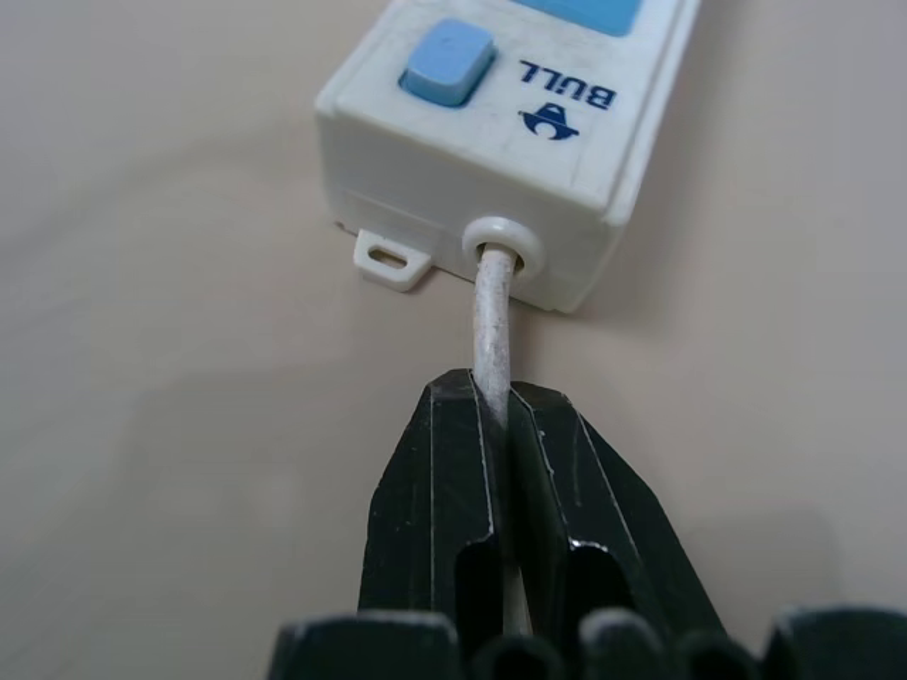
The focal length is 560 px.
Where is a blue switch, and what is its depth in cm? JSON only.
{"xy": [444, 61], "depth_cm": 10.7}
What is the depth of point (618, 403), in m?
0.120
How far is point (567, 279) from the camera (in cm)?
11.7
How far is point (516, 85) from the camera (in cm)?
11.2
